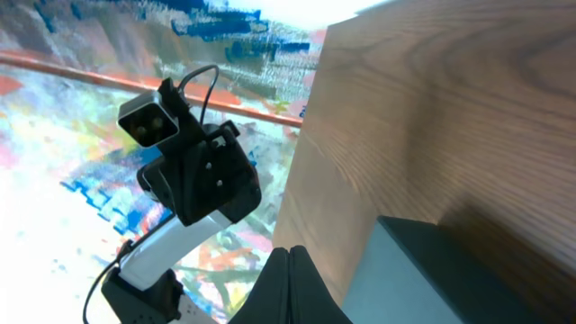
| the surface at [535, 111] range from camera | 26 centimeters. |
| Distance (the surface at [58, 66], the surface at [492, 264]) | 135 centimeters. |
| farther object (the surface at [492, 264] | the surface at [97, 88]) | The surface at [97, 88]. |
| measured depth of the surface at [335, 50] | 82 centimeters. |
